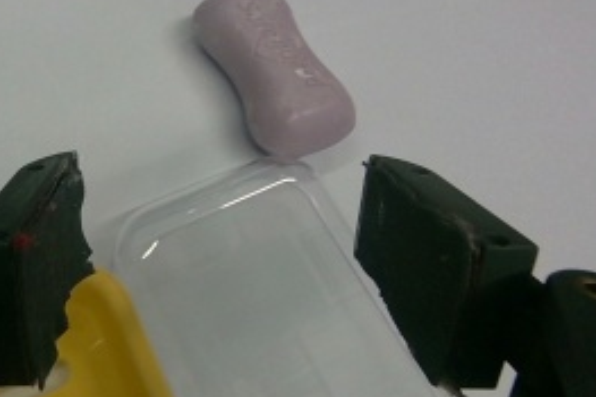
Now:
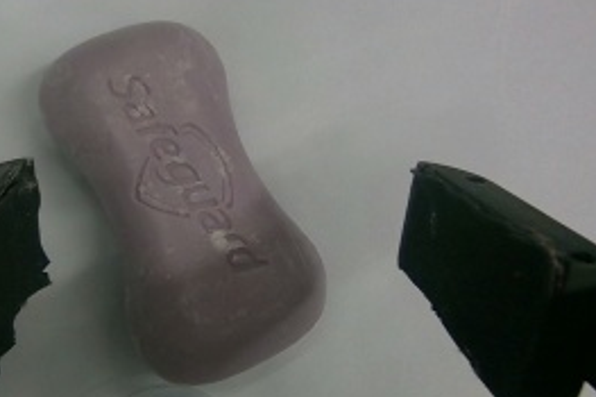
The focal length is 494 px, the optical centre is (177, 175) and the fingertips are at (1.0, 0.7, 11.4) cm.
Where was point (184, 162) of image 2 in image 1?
[279, 40]
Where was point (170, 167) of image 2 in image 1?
[272, 42]
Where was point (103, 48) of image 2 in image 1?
out of view
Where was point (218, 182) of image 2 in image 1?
[296, 49]
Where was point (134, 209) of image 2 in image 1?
[253, 62]
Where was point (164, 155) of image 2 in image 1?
[268, 36]
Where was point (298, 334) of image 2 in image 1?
[343, 130]
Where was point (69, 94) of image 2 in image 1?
[215, 10]
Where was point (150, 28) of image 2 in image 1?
out of view
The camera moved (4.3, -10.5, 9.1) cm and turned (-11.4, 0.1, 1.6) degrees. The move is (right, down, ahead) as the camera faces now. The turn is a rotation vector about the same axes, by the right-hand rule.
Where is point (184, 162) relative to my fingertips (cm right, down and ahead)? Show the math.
In image 1: (279, 40)
Lens distortion: small
Corrected for the turn = (279, 40) rotated by (11.4, -0.1, -1.6) degrees = (281, -76)
Disparity in y = -76 − 162 = -238 px
Pixels from centre = -76 − 175 = -251 px
Depth = (focal length × move down − pixels from centre × move ahead) / disparity = (494 × (-10.5) − (-251) × 9.1) / (-238) = (-5187 − (-2284.1)) / (-238) = -2902.9 / (-238) = 12.2 cm
Right of the camera = (x − centre x) × depth / focal length = (184 − 177) × 12.2 / 494 = 0.2 cm
Down from the camera = (y − centre y) × depth / focal length = (162 − 175) × 12.2 / 494 = -0.3 cm
Offset = (right, down, depth) − fingertips = (0.2, -0.3, 12.2) − (1.0, 0.7, 11.4) = (-0.8, -1.0, 0.8) cm
Would the fingertips close on that exact spot? maybe
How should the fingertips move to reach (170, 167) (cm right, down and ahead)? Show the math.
In image 1: (272, 42)
Lens distortion: small
Corrected for the turn = (272, 42) rotated by (11.4, -0.1, -1.6) degrees = (273, -74)
Disparity in y = -74 − 167 = -241 px
Pixels from centre = -74 − 175 = -249 px
Depth = (focal length × move down − pixels from centre × move ahead) / disparity = (494 × (-10.5) − (-249) × 9.1) / (-241) = (-5187 − (-2265.9)) / (-241) = -2921.1 / (-241) = 12.1 cm
Right of the camera = (x − centre x) × depth / focal length = (170 − 177) × 12.1 / 494 = -0.2 cm
Down from the camera = (y − centre y) × depth / focal length = (167 − 175) × 12.1 / 494 = -0.2 cm
Offset = (right, down, depth) − fingertips = (-0.2, -0.2, 12.1) − (1.0, 0.7, 11.4) = (-1.2, -0.9, 0.7) cm
Would the fingertips close on that exact spot? maybe
